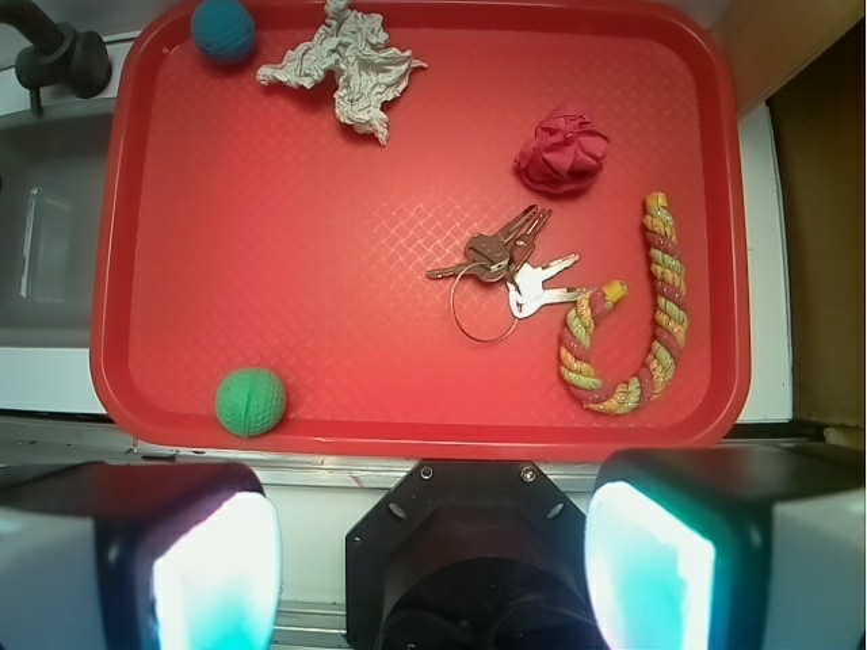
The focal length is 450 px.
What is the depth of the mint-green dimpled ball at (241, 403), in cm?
23.8
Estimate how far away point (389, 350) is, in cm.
26.8
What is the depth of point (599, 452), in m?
0.248
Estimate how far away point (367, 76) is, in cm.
27.4
